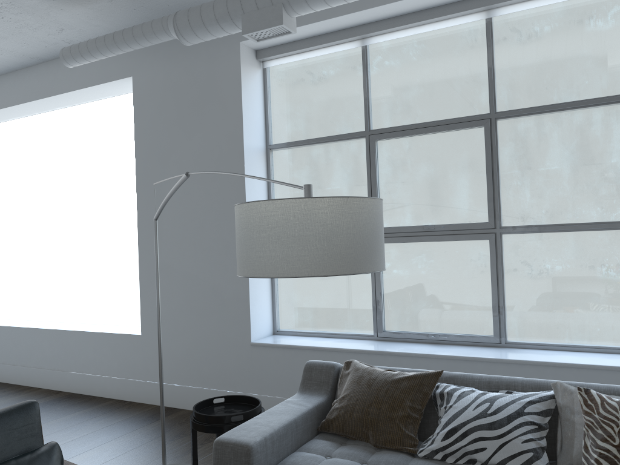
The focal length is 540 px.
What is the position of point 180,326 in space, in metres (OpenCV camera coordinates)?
(-1.09, 0.78, 4.50)

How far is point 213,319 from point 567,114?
55.8 ft

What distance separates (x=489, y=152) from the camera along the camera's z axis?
362 cm

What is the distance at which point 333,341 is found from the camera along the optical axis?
4.05 m

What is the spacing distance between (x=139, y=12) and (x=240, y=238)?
138 inches

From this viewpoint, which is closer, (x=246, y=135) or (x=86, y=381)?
(x=246, y=135)

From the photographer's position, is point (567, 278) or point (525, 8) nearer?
point (525, 8)

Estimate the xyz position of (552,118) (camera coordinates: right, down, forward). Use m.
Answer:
(8.52, -4.01, 18.87)

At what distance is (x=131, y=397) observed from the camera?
4750mm

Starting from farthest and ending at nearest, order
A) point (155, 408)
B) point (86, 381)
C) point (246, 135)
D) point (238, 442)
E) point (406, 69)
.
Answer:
point (406, 69) > point (86, 381) > point (155, 408) > point (246, 135) > point (238, 442)

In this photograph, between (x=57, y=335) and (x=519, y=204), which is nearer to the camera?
(x=57, y=335)

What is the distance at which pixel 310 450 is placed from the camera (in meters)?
2.45

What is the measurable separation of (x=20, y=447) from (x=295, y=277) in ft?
5.49

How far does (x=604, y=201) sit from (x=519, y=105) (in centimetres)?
447

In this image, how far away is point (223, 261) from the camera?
14.0 ft

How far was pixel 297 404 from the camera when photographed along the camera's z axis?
2698mm

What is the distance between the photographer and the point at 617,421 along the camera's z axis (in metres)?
1.97

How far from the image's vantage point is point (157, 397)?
460 cm

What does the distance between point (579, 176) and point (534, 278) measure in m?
4.18

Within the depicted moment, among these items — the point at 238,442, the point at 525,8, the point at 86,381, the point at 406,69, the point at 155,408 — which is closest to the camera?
the point at 238,442

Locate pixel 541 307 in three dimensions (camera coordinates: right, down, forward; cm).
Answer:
(802, 259, 1859)

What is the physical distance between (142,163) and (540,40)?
18352 millimetres

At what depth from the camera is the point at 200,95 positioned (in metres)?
4.38
